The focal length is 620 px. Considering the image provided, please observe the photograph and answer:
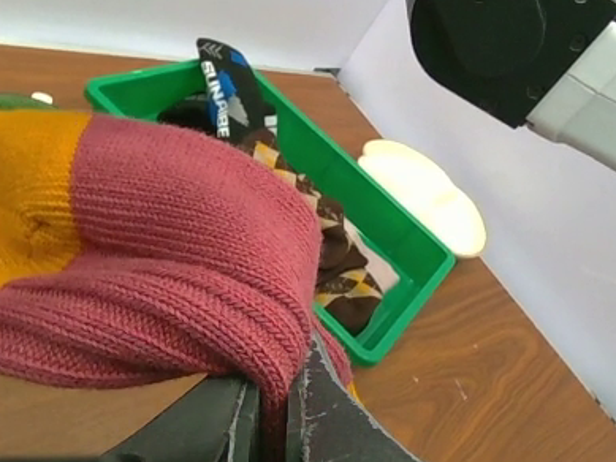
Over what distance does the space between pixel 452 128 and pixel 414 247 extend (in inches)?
12.07

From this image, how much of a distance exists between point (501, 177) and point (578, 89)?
69.5cm

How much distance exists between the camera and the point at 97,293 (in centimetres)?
10.5

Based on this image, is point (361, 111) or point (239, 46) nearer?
point (239, 46)

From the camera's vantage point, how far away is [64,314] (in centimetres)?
10.4

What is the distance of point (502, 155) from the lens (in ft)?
2.953

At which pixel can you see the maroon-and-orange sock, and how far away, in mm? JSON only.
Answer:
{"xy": [116, 242], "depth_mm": 114}

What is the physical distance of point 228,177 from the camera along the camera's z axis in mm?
118

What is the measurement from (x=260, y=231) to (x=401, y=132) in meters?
0.937

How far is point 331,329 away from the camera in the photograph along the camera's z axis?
520 millimetres

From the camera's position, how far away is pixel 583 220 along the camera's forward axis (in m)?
0.829

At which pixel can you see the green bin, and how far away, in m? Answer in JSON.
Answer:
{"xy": [409, 250], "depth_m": 0.726}

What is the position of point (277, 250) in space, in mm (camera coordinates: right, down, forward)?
(-5, 4, 110)

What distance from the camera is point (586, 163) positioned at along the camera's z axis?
2.688ft

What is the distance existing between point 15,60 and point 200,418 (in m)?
0.654

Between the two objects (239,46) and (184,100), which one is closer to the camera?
(184,100)

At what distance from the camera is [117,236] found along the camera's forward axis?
114 millimetres

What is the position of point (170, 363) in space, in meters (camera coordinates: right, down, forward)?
(-0.023, 0.022, 0.102)

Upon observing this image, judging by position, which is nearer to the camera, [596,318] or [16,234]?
[16,234]
